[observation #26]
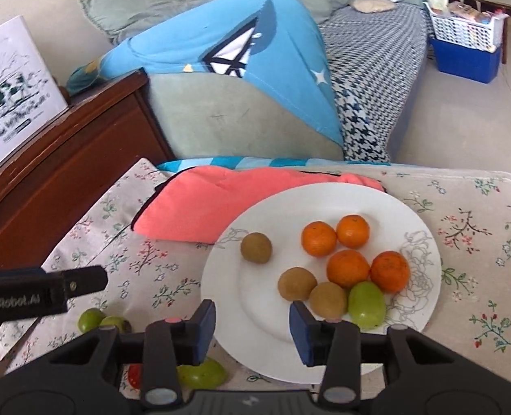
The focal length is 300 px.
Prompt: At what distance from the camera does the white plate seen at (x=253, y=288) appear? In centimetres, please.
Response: 25.7 cm

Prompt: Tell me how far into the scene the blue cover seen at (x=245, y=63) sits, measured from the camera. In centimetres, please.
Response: 36.1 cm

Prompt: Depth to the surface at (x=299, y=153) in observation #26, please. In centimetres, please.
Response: 42.6 cm

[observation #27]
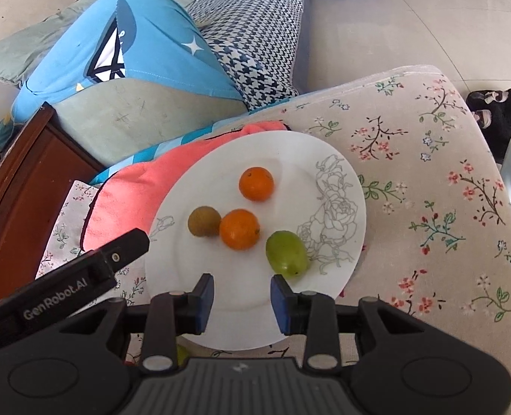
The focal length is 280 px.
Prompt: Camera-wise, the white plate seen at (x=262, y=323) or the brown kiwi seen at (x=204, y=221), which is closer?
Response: the white plate

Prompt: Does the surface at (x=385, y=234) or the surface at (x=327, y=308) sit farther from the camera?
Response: the surface at (x=385, y=234)

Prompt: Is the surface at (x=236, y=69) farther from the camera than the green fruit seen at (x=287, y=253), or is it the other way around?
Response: the surface at (x=236, y=69)

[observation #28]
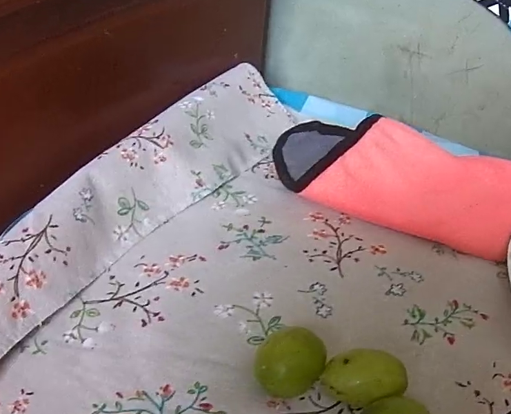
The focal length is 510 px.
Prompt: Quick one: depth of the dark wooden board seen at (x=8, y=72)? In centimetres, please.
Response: 24.2 cm

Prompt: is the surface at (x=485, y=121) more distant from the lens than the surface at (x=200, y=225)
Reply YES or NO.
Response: YES

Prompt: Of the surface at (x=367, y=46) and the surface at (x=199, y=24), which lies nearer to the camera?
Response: the surface at (x=199, y=24)

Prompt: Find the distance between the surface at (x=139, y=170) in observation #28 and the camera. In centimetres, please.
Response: 32.7 cm

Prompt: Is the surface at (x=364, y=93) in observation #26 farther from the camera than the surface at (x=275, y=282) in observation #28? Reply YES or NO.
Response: YES

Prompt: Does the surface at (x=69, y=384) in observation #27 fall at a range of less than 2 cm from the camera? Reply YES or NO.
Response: NO

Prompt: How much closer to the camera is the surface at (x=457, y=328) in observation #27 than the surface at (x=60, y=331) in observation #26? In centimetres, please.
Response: 15.7 cm

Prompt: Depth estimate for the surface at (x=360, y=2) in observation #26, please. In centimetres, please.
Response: 120.7 cm

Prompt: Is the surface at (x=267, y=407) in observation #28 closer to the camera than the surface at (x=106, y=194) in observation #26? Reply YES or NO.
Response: YES

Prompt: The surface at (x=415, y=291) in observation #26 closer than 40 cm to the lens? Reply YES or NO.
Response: YES

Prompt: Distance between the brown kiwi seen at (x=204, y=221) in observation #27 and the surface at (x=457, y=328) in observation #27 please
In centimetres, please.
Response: 21.8 cm

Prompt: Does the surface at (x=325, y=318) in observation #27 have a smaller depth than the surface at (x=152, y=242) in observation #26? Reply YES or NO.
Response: YES

